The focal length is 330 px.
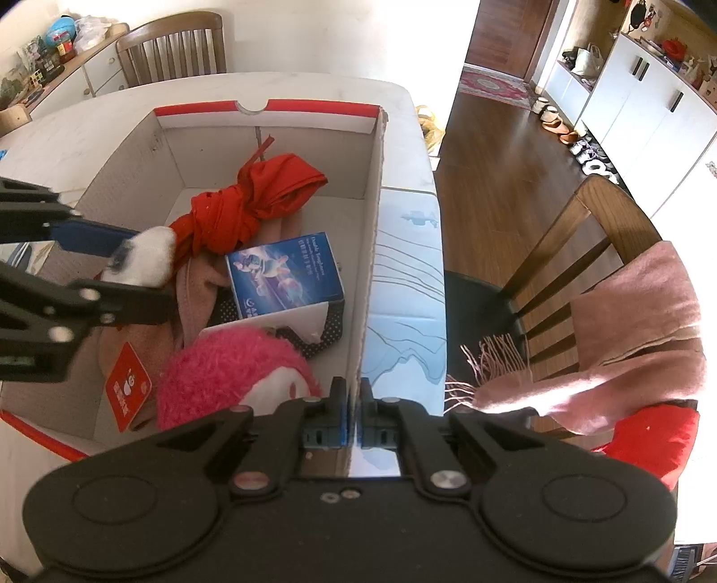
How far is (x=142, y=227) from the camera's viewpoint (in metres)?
0.258

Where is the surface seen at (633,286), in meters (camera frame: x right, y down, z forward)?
(0.377, -0.030, 0.332)

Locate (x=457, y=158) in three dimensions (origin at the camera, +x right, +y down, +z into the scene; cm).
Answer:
(52.0, -74.9, 149.1)

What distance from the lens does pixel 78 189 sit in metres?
0.324

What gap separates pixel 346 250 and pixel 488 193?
4.447 feet

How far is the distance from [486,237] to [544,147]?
105.2 cm

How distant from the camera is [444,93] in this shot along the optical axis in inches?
41.91

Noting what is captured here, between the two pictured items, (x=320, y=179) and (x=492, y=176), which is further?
(x=492, y=176)

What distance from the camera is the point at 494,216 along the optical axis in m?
1.327

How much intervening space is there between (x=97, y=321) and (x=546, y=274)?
1354 mm

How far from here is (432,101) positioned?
110.7 centimetres

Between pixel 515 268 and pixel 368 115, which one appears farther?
pixel 515 268

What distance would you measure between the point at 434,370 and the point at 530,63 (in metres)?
3.069

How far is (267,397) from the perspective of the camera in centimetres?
15.3

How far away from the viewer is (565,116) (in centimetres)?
178.8

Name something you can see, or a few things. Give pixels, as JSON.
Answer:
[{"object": "white counter", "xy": [58, 135]}]

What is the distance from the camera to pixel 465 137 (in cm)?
158.5

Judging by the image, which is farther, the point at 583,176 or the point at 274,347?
the point at 583,176
